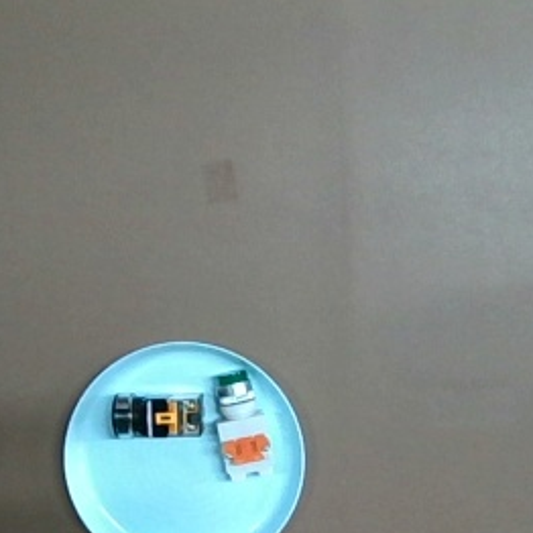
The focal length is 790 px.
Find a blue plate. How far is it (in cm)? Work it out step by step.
Location: (155, 499)
Opposite edges: (64, 458), (304, 458)
Size in pixels = 304 - 64 = 240 px
Physical size ≈ 18.5 cm
Depth = focal length * physical size / size in pixels = 790 * 18.5 / 240 = 60.9 cm
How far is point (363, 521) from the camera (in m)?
0.627
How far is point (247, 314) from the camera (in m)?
0.608
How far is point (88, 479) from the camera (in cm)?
61.5
